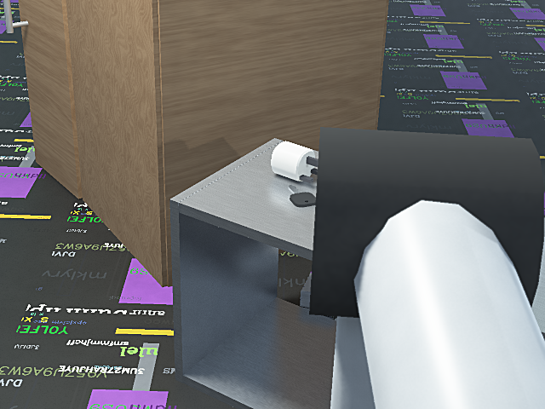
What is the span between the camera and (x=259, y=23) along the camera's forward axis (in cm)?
112.3

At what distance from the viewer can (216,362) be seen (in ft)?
3.479

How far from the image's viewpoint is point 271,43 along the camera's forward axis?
45.10 inches

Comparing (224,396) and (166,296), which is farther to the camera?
(166,296)

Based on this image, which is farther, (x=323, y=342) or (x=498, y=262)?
(x=323, y=342)

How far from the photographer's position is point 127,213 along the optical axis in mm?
1276

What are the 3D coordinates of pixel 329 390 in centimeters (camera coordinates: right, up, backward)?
(6.7, -21.6, -102.1)

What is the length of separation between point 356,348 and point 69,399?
1.960ft

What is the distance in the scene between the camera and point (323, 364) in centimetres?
106.3

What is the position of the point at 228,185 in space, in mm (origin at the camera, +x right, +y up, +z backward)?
(-48, 21, -969)

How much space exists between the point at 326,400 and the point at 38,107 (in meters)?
0.763

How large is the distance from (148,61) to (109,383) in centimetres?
39.3

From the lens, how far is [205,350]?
1.066m

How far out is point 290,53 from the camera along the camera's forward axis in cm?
116.9

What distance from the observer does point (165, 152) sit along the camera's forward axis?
1128 mm

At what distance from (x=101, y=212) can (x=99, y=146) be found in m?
0.118

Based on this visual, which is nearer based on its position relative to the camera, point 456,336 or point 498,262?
point 456,336
